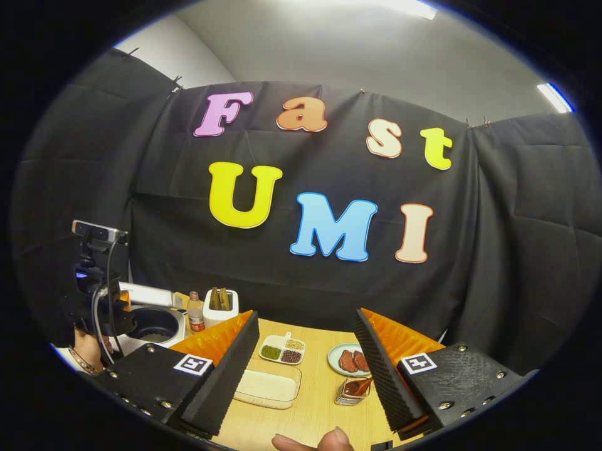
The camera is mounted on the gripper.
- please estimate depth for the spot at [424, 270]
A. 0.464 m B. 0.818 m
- B.
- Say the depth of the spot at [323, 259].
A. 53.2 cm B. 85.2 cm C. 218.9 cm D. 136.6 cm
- B.
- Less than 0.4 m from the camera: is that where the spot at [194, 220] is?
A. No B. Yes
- A.
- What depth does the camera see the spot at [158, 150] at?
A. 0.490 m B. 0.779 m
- B.
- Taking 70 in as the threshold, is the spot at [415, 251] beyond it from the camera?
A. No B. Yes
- A.
